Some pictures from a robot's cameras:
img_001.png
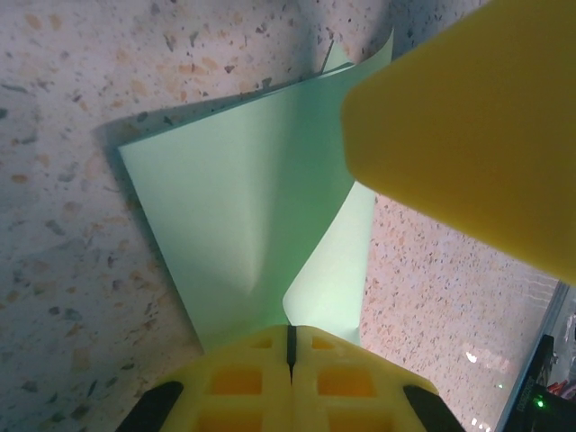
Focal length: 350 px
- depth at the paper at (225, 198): 3.4in
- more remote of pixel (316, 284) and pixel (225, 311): pixel (316, 284)
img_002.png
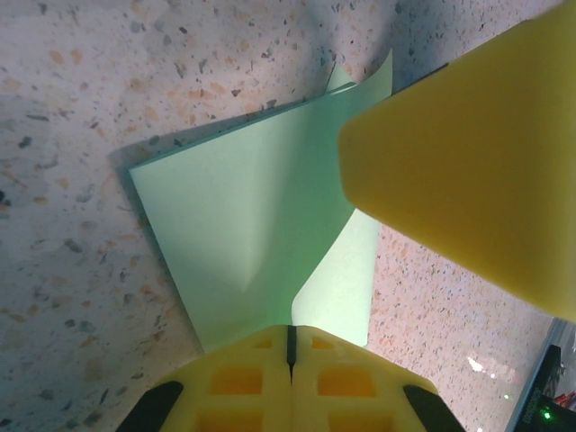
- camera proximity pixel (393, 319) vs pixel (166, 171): pixel (166, 171)
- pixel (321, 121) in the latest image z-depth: 4.3in
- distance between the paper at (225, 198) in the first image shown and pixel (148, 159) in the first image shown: 0.8in
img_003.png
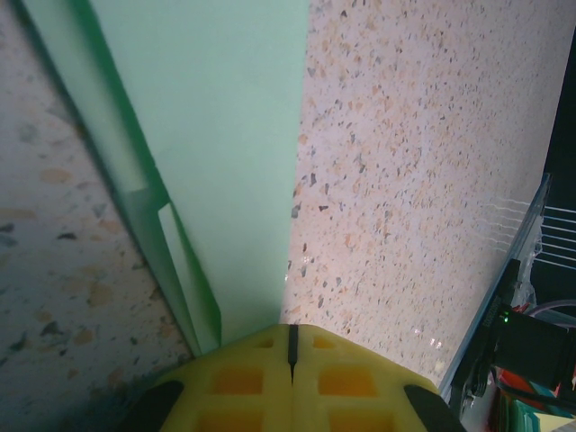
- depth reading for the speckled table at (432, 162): 6.0in
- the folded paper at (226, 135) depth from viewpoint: 2.6in
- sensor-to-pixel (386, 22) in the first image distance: 4.9in
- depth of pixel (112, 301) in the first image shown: 2.9in
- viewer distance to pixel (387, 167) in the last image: 4.7in
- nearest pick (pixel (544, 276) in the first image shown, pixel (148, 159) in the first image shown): pixel (148, 159) in the first image shown
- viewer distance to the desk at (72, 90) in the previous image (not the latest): 2.6in
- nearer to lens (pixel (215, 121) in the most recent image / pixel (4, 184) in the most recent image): pixel (4, 184) in the most recent image
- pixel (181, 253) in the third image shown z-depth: 2.6in
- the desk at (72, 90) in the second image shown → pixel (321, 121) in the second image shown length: 2.7in
